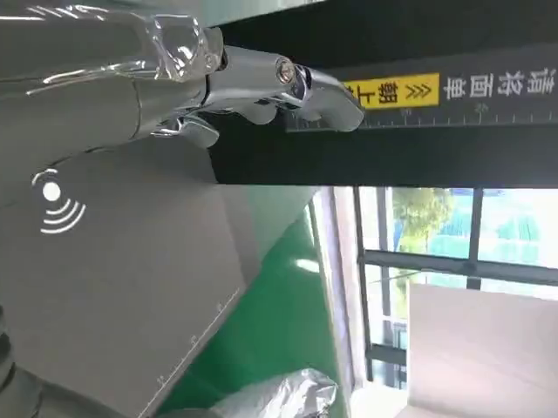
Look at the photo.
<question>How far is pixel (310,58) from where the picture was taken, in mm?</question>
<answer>272</answer>
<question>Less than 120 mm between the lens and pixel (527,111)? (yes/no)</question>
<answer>No</answer>
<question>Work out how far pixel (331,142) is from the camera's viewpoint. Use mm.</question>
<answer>295</answer>
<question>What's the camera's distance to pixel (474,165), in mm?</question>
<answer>257</answer>
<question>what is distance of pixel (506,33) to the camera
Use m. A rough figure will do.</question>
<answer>0.22</answer>
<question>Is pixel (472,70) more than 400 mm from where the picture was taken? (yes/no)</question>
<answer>No</answer>
